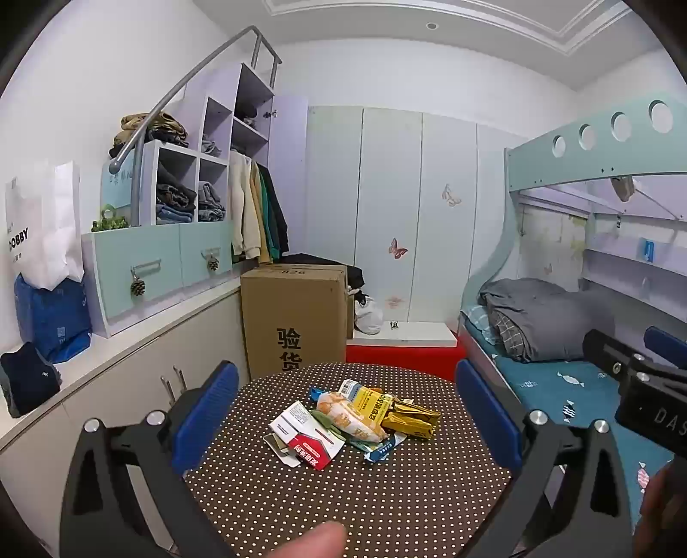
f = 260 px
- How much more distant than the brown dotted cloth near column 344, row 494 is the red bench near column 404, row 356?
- Looks like 1.19 m.
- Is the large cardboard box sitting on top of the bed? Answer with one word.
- No
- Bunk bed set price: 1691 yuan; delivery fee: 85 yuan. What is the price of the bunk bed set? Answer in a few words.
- 1691 yuan
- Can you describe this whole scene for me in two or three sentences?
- This is a small bedroom with a round table in front, covered in a dark dotted cloth and holding a pile of colorful packages. On the left are low cabinets, shelves of folded clothes and some hanging garments, with a big cardboard box beyond them. On the right is a bed with teal bedding and a gray cover under a pale green raised frame, and dark gripper arms with blue pads reach in from the front.
